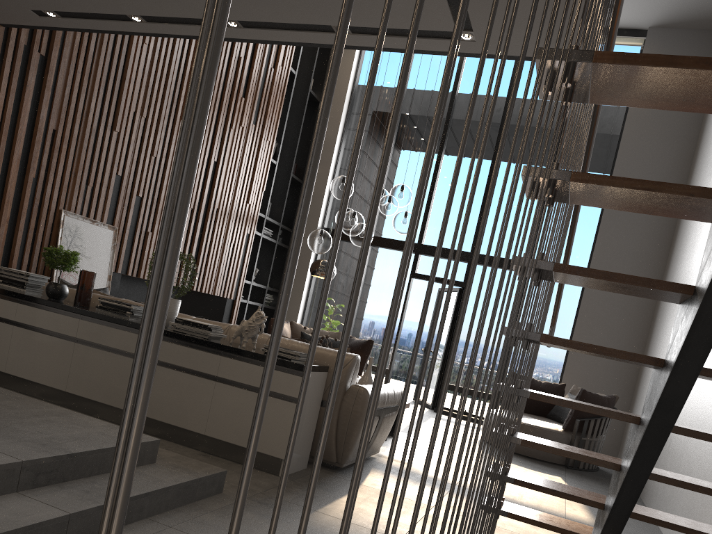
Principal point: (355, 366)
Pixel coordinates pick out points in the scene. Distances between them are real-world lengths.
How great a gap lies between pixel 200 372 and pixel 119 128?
3382 millimetres

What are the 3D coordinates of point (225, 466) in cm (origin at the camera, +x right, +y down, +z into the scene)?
(-79, 60, 367)

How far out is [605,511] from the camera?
2.69 metres

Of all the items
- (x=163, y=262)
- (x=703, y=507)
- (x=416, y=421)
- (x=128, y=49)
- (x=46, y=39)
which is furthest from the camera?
(x=416, y=421)

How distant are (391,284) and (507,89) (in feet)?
11.3

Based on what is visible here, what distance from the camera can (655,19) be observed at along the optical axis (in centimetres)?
824

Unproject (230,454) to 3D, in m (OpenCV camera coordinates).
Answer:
(-0.79, 0.55, 3.82)

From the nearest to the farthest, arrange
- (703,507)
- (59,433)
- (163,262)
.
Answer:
(163,262) → (59,433) → (703,507)

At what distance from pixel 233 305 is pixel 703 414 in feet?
20.5

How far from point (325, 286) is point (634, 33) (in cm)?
1007

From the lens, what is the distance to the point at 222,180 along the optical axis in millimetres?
7730

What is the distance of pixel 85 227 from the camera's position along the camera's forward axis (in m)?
5.82

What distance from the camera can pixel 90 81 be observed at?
5.53 metres

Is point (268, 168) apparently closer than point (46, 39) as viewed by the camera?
No

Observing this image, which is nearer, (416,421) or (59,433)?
(59,433)

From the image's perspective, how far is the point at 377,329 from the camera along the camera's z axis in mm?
9936

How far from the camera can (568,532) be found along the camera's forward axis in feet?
10.1

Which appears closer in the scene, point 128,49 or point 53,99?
point 53,99

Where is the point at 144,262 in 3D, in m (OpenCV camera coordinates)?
(-2.33, -1.14, 6.71)

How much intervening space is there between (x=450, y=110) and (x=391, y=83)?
1.16m

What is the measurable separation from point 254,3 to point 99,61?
285 centimetres

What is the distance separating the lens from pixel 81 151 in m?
5.60

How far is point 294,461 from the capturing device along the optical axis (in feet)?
12.6
